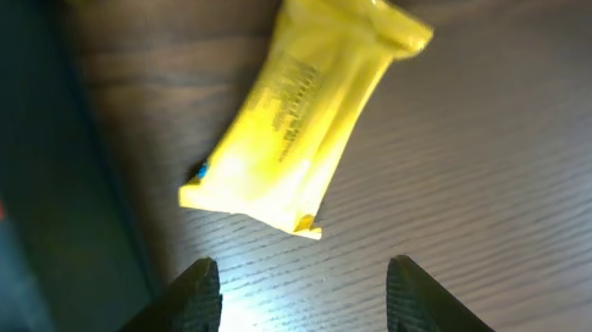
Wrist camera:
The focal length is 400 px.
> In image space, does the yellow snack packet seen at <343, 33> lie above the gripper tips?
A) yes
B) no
A
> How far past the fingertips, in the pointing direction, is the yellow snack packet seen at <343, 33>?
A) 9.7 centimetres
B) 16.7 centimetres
A
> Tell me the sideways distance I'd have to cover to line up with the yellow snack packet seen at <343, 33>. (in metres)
0.018 metres to the right
